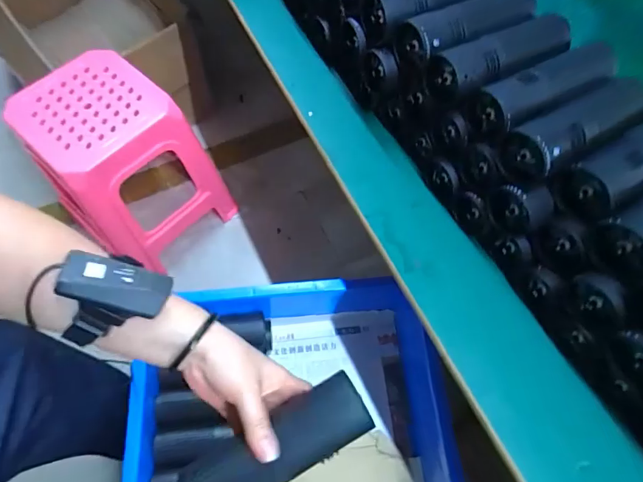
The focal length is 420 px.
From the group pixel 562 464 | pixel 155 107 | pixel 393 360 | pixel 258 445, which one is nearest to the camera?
pixel 258 445

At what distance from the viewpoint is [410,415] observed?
28.88 inches

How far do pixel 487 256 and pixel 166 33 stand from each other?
3.669 feet

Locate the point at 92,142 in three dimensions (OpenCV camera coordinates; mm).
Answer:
(-488, -210, 886)

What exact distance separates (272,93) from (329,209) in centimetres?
46.5

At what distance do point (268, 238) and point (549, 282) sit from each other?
40.13 inches

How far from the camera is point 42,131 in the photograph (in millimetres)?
899

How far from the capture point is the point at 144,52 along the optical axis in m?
1.194

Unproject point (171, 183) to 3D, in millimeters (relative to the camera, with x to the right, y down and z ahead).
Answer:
(-525, -202, 1453)

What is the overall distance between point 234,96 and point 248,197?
1.237 ft

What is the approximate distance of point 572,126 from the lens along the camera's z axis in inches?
15.20

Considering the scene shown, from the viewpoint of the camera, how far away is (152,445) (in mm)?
617

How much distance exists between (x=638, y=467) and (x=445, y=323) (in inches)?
8.43

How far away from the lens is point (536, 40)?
0.461 meters

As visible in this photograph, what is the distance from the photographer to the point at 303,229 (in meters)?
1.344

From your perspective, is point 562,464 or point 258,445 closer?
point 258,445

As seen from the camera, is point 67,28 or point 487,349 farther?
point 67,28

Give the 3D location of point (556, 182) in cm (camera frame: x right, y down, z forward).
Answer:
(22.4, -5.6, 39.7)

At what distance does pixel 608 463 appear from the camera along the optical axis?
399mm

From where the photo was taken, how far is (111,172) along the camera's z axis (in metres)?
0.900

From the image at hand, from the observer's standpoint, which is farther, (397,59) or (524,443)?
(397,59)

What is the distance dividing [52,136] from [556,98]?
0.945m

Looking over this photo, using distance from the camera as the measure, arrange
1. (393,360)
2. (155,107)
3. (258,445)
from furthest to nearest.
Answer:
1. (155,107)
2. (393,360)
3. (258,445)
